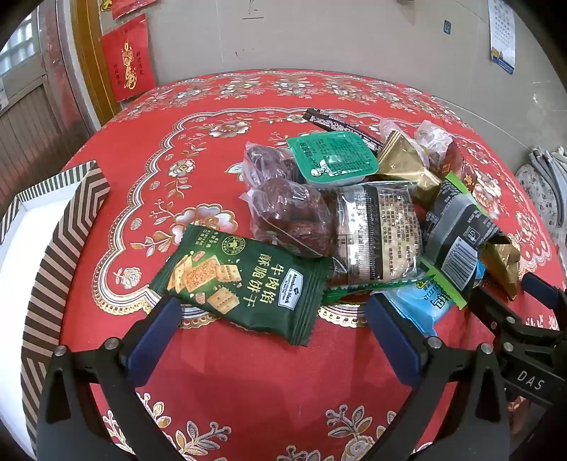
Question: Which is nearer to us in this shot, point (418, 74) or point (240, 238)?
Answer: point (240, 238)

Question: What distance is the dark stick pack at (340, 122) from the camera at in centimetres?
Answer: 15.0

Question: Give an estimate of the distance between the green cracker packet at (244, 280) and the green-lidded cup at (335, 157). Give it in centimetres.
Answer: 9.1

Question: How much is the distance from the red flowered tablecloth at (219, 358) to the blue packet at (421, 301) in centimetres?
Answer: 11.1

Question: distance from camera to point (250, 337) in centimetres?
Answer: 10.4

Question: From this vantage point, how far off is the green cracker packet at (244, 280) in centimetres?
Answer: 11.1

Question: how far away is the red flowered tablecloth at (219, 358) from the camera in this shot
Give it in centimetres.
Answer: 9.7

